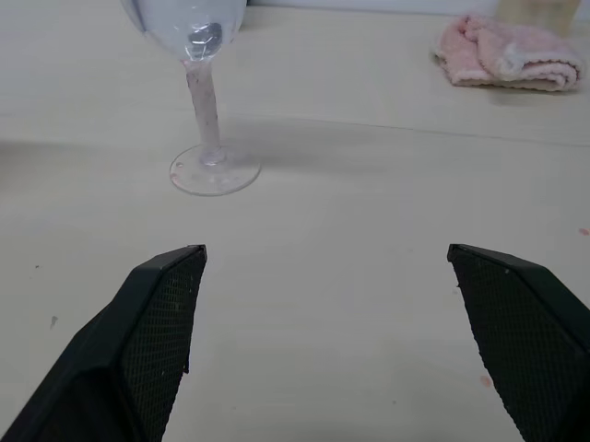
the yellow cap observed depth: No yellow cap in this image
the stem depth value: 24.5 cm
